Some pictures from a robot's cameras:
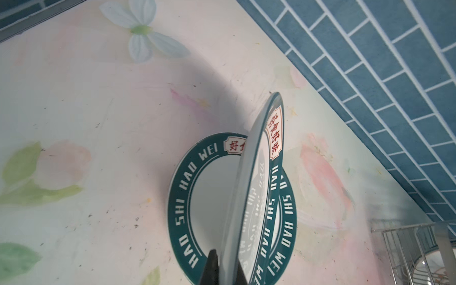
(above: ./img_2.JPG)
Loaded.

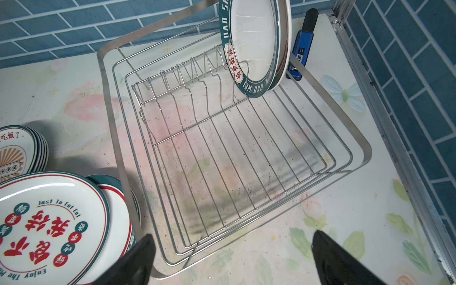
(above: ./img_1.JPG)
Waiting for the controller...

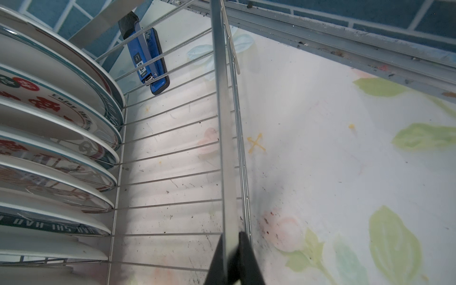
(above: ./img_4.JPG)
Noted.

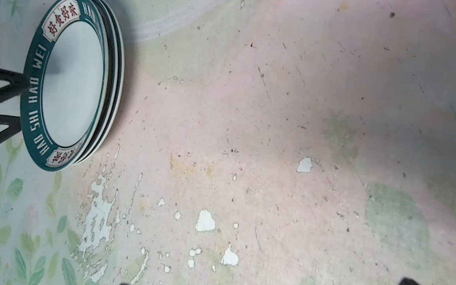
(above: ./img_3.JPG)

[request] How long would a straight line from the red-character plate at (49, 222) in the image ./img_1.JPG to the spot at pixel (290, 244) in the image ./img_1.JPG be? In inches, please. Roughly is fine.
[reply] The estimated distance from the spot at pixel (290, 244) in the image ./img_1.JPG to the red-character plate at (49, 222) in the image ./img_1.JPG is 17 in.
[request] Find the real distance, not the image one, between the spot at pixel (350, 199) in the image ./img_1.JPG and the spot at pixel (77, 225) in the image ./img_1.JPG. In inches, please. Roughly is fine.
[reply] A string stretched from the spot at pixel (350, 199) in the image ./img_1.JPG to the spot at pixel (77, 225) in the image ./img_1.JPG would measure 20 in.
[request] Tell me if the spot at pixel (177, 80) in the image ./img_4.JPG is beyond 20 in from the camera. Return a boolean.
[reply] false
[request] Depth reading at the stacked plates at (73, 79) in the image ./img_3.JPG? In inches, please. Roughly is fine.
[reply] The camera sees the stacked plates at (73, 79) in the image ./img_3.JPG at a depth of 13 in.
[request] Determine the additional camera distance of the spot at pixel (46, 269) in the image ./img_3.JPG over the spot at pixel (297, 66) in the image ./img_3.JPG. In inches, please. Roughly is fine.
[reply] Relative to the spot at pixel (297, 66) in the image ./img_3.JPG, the spot at pixel (46, 269) in the image ./img_3.JPG is further back by 7 in.
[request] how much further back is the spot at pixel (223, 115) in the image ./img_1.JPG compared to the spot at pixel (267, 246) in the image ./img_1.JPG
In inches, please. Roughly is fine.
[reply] Along the optical axis, the spot at pixel (223, 115) in the image ./img_1.JPG is offset behind the spot at pixel (267, 246) in the image ./img_1.JPG by 4 in.
